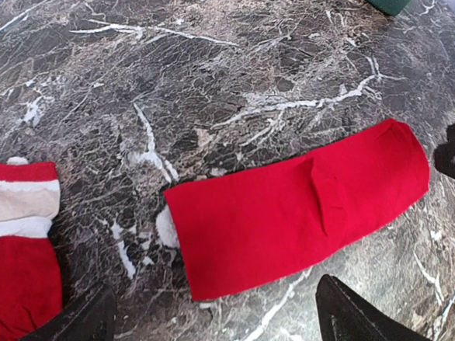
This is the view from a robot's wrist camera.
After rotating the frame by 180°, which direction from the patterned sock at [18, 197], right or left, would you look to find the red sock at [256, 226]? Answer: left
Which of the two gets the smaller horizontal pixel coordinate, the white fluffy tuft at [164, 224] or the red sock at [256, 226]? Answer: the white fluffy tuft
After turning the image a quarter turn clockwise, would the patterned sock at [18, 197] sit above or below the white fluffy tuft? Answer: above
